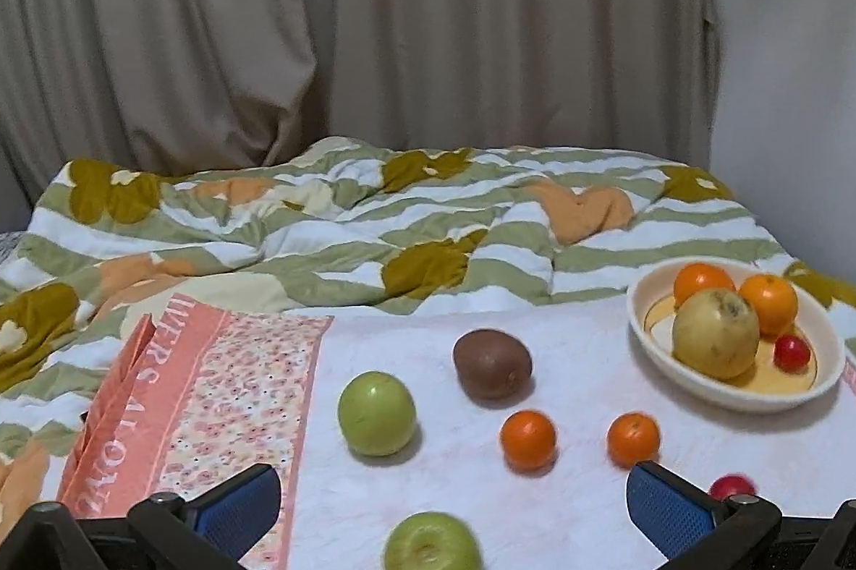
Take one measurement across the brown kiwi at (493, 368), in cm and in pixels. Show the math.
True size ~ 5.6 cm
Endpoints: (454, 368), (532, 368)
Size in the image = 532 - 454 = 78 px
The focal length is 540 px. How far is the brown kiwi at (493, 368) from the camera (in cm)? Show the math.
Depth = focal length * true size / size in the image = 540 * 5.6 / 78 = 38.8 cm
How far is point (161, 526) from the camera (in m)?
0.084
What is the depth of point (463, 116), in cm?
144.6
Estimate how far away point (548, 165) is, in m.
1.259
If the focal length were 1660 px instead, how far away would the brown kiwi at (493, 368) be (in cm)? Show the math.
Depth = focal length * true size / size in the image = 1660 * 5.6 / 78 = 119.2 cm
